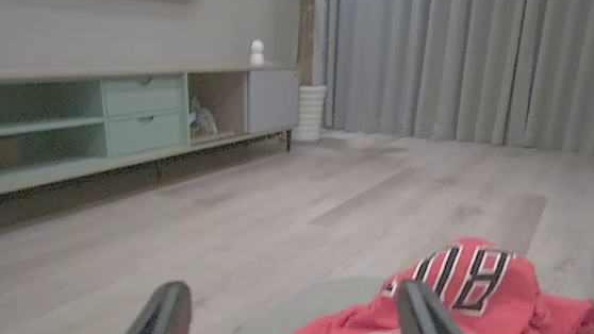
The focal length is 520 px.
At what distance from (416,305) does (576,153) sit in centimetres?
371.0

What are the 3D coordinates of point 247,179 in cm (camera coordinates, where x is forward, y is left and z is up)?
(248.7, 23.3, -6.1)

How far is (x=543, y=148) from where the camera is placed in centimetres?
348.9

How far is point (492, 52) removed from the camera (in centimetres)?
359.9

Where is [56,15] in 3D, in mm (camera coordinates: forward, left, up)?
(2169, 955, 597)

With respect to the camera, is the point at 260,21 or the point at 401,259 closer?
the point at 401,259

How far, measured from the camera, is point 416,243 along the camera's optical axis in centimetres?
168.2

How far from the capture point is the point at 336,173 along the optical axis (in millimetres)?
2621

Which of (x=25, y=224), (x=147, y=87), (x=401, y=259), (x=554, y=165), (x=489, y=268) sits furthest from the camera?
(x=554, y=165)

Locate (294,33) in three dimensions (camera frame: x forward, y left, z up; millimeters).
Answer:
(3702, 18, 883)

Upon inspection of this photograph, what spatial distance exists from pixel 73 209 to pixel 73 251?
47.1cm

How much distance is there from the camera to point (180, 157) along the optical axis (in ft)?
9.595

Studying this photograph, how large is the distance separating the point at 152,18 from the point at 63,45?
0.524 meters

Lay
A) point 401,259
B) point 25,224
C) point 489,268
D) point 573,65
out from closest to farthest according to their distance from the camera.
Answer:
point 489,268 → point 401,259 → point 25,224 → point 573,65

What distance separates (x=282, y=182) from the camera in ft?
8.074

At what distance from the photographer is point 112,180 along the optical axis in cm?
241.8

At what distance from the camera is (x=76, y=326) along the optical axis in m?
1.138

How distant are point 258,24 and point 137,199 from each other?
63.59 inches

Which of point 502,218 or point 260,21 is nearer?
point 502,218

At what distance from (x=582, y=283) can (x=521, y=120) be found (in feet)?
7.743

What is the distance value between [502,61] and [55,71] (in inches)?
110.73

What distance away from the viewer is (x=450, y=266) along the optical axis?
0.356 m

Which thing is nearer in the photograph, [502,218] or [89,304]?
[89,304]
